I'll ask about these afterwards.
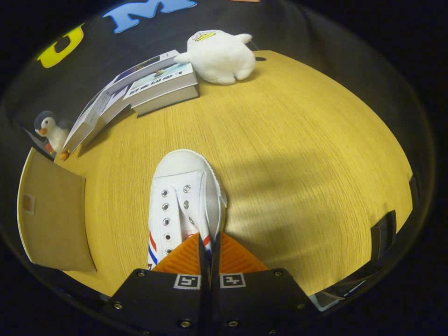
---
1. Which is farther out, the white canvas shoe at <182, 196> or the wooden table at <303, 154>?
wooden table
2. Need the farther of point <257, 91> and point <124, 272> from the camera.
point <257, 91>
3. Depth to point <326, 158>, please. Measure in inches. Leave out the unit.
7.1
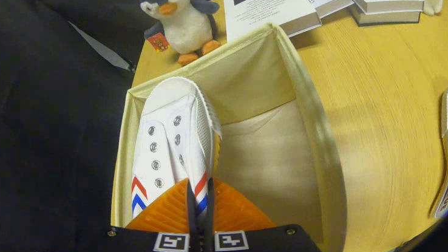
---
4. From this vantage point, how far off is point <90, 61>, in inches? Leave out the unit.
28.2
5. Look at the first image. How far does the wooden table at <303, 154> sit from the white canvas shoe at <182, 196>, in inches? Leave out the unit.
6.5
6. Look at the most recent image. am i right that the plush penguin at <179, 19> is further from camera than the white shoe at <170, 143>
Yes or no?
Yes
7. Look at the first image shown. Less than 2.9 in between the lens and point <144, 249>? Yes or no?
No
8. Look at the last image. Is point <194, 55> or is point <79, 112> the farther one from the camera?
point <79, 112>
